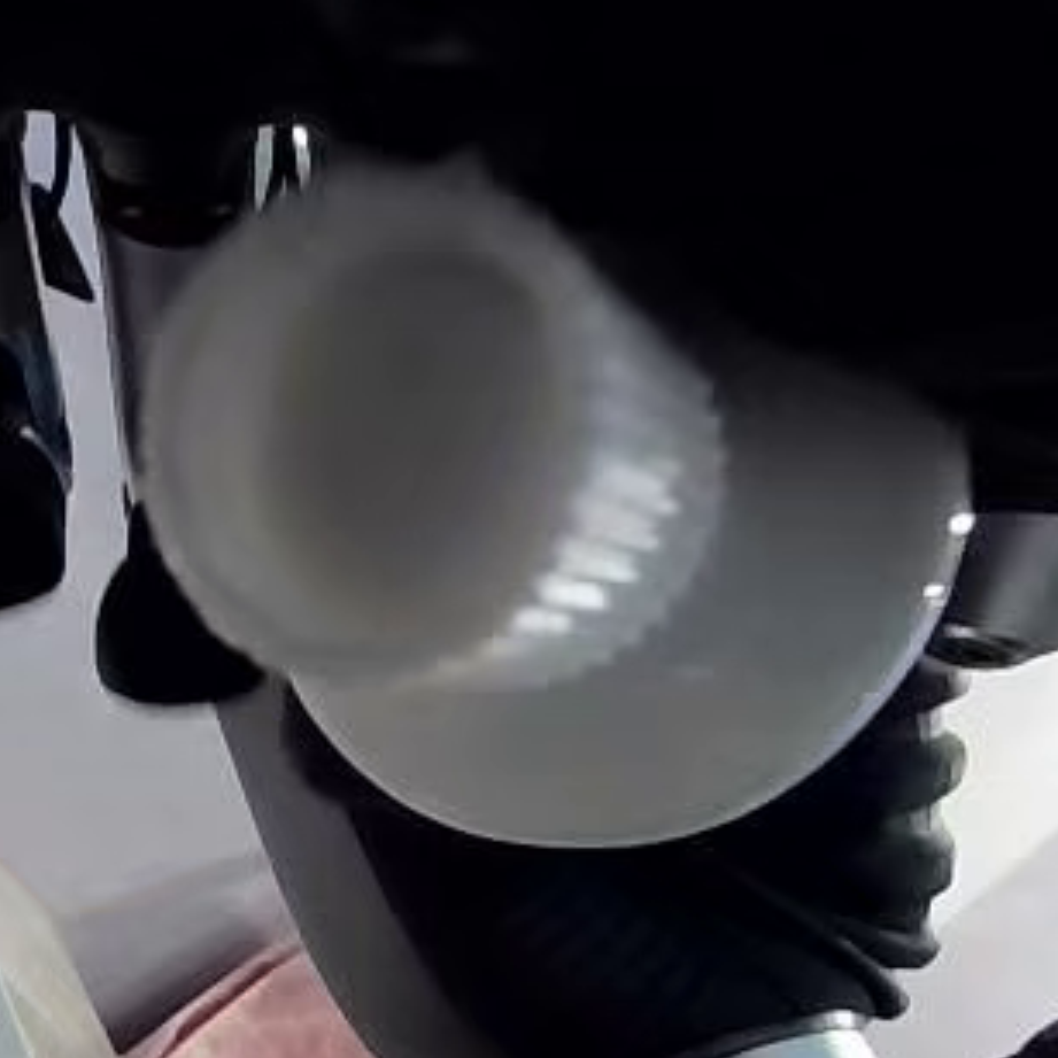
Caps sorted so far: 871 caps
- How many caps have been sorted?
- 871 caps
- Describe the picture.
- A blurry, pale, ridged cap-like object sits in front of a larger smooth round grey surface, surrounded by black parts, with a pale background and a patch of pink below.
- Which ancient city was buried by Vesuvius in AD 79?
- Pompeii was buried when Mount Vesuvius erupted in AD 79.
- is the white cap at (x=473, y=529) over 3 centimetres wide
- Yes
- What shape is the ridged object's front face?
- Round
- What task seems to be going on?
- Handling a ridged, cap-like object
